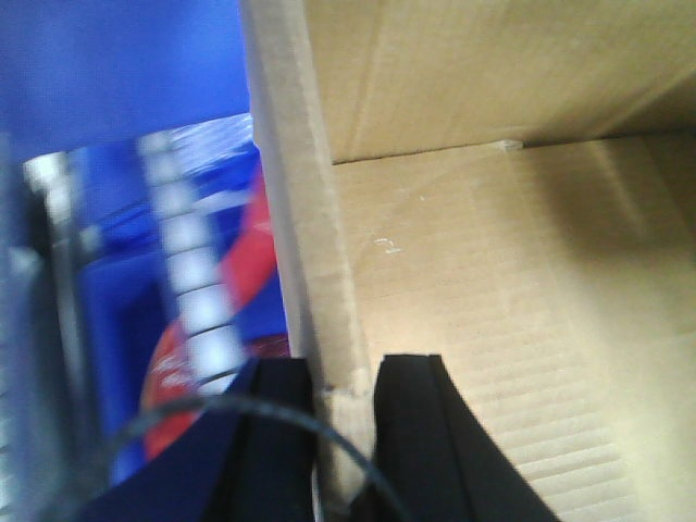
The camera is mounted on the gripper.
Q1. How far is the point at (657, 392) from where the picture was taken?
A1. 30.4 cm

Q2. How far off is the point at (350, 399) from whoever took this picture?
A2. 8.7 cm

Q3. Judging from the image, how far is the point at (495, 310) from the point at (549, 460)?
A3. 8.2 cm

Q4. What's the camera depth reading for the point at (495, 310)?
A4. 31.0 cm

Q5. Find the distance between the point at (549, 460) and the camera.
A5. 28.6 cm

Q6. i need the depth for the point at (519, 83)
A6. 28.4 cm

Q7. How far into the scene is the point at (415, 141), counting from the camera?
A7. 32.2 cm

